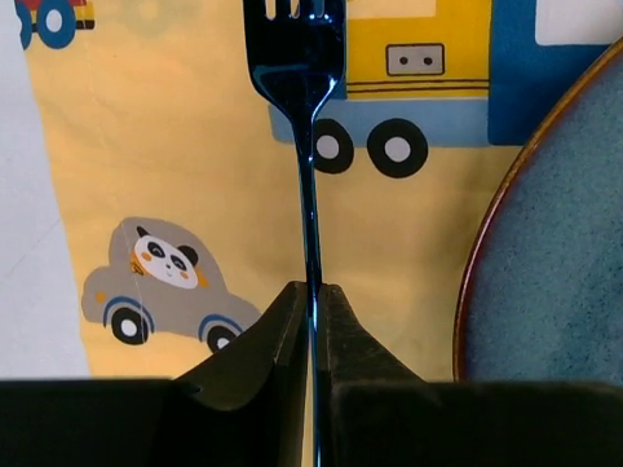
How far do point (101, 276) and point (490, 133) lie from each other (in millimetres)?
162

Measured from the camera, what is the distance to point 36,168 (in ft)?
0.682

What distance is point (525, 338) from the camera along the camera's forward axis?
138 millimetres

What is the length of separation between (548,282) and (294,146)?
0.286 feet

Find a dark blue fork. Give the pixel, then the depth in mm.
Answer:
[295, 62], 119 mm

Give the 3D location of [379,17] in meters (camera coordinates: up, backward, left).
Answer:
(0.062, -0.144, -0.020)

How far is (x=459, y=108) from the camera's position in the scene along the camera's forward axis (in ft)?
0.473

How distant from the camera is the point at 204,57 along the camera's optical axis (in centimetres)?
16.7

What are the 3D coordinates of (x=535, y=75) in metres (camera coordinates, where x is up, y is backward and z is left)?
(0.043, -0.135, -0.061)

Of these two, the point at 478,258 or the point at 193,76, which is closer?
the point at 478,258

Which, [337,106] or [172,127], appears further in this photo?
[172,127]

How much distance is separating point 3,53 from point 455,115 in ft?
0.561

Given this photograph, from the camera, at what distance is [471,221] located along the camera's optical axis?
15.2 centimetres

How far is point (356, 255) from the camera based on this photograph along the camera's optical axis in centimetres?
16.9

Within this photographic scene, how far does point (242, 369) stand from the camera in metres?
0.084

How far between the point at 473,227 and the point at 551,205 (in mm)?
32

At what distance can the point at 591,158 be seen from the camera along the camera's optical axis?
117 mm

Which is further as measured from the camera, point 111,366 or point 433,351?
point 111,366
